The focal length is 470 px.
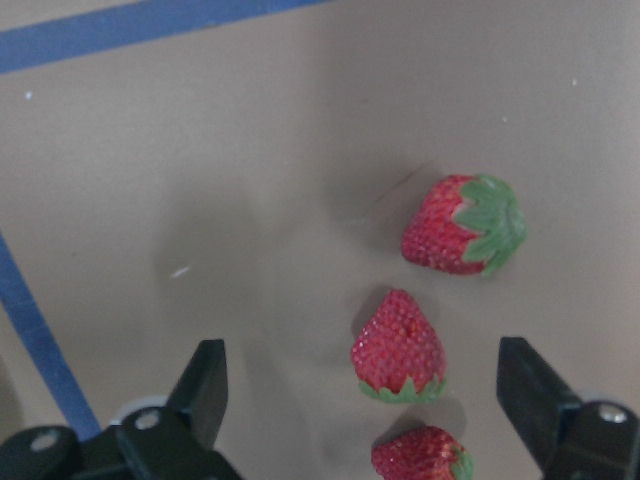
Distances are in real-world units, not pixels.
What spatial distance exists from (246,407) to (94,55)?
0.426ft

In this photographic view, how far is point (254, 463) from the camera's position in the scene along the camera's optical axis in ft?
0.62

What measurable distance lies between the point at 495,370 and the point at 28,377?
175 millimetres

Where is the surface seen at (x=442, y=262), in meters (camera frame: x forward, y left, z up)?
(0.145, -0.035, -0.007)

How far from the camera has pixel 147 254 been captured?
0.491 feet

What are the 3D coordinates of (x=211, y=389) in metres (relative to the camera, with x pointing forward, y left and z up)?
(0.126, 0.031, -0.041)

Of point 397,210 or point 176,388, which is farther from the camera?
point 397,210

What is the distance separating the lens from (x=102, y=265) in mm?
148

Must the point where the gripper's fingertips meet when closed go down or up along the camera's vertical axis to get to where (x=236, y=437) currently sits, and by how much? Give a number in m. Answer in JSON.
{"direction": "down", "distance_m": 0.039}

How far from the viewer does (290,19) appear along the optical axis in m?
0.13

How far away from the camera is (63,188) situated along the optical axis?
0.14 m

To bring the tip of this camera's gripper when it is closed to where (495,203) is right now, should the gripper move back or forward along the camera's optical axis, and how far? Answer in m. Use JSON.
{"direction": "back", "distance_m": 0.023}

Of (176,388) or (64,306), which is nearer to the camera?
(176,388)

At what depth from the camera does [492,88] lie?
0.15 m

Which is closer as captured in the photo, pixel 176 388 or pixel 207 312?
pixel 176 388

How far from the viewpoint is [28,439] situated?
92 mm

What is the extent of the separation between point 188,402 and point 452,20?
0.421ft

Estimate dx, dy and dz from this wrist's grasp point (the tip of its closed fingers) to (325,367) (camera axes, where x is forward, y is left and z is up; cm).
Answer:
(1.9, 1.2, -1.0)

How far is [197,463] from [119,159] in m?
0.09

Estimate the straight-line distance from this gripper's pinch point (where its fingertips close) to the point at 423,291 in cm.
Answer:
3.4

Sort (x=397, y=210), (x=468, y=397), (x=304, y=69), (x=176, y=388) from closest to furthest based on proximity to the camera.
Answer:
(x=176, y=388) → (x=304, y=69) → (x=397, y=210) → (x=468, y=397)

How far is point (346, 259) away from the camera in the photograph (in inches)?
6.40

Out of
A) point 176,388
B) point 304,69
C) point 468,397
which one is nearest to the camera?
point 176,388

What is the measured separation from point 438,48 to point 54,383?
0.551 feet

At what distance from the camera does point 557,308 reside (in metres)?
0.19

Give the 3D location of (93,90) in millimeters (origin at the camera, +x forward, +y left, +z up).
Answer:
(130, 65, 41)

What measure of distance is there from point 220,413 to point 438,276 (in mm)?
88
